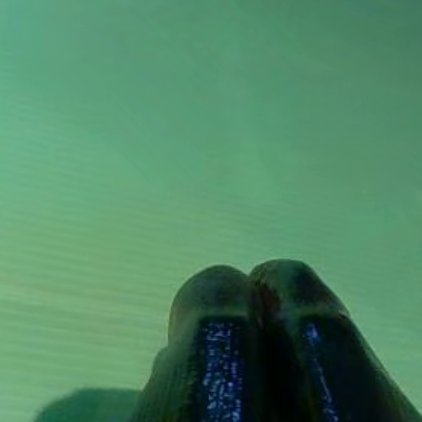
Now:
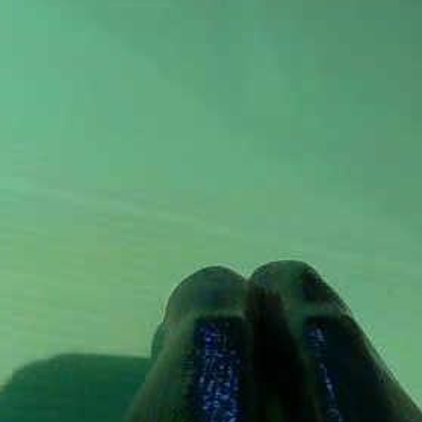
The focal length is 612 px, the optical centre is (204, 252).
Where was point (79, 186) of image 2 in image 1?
[69, 318]
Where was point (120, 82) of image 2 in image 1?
[108, 204]
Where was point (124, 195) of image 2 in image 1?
[112, 323]
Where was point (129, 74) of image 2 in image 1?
[116, 196]
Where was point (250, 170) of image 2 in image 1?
hidden
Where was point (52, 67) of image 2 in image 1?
[44, 195]
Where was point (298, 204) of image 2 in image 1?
hidden
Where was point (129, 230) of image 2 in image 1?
[116, 359]
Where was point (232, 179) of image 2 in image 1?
hidden
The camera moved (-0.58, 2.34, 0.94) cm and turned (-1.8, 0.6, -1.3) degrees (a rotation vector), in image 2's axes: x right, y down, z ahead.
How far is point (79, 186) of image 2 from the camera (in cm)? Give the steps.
Same point in image 1: (69, 318)
Lens distortion: small
With the camera's turn undone = (69, 318) rotated by (1.8, -0.6, 1.3) degrees = (61, 296)
Parallax in y = 296 - 186 = 110 px
Pixels from centre = 296 - 252 = 44 px
Depth = (focal length * move down - pixels from centre * move ahead) / parallax = (612 * 2.34 - 44 * 0.94) / 110 = (1432.08 - 41.36) / 110 = 1390.72 / 110 = 12.6 cm
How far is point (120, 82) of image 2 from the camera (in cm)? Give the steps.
Same point in image 1: (108, 204)
Lens distortion: small
With the camera's turn undone = (108, 204) rotated by (1.8, -0.6, 1.3) degrees = (102, 182)
Parallax in y = 182 - 82 = 100 px
Pixels from centre = 182 - 252 = -70 px
Depth = (focal length * move down - pixels from centre * move ahead) / parallax = (612 * 2.34 - (-70) * 0.94) / 100 = (1432.08 - (-65.8)) / 100 = 1497.88 / 100 = 15.0 cm
